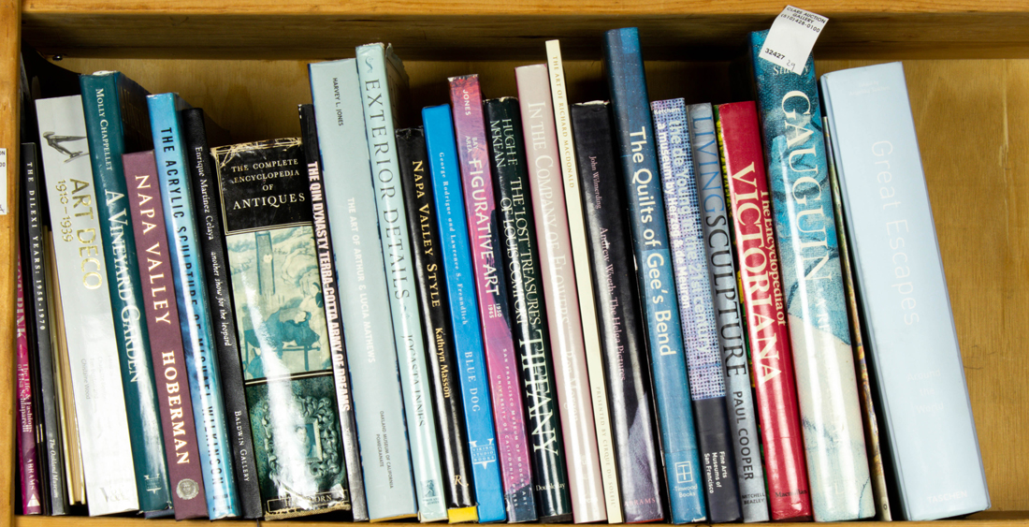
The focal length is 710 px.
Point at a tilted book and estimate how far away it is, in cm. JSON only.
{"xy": [812, 287], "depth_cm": 45.9}
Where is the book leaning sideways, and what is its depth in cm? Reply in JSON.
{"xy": [905, 295], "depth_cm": 45.0}
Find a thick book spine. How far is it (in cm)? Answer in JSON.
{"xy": [364, 290], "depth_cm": 45.9}
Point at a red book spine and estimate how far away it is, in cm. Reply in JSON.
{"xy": [764, 312], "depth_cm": 46.3}
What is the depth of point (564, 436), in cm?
46.1
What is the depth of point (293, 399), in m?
0.463
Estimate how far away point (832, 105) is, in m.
0.463
